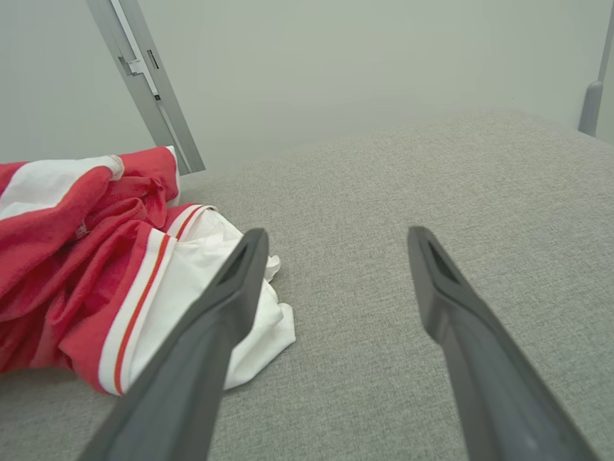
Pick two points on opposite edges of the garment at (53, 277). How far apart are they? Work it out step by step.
True size ≈ 12.5 cm
Endpoints: (48, 160), (57, 366)
Size in the image = √((57 - 48)² + (366 - 160)²) = 206 px
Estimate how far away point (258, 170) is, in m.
0.433
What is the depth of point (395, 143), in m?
0.427
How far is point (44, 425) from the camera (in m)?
0.199
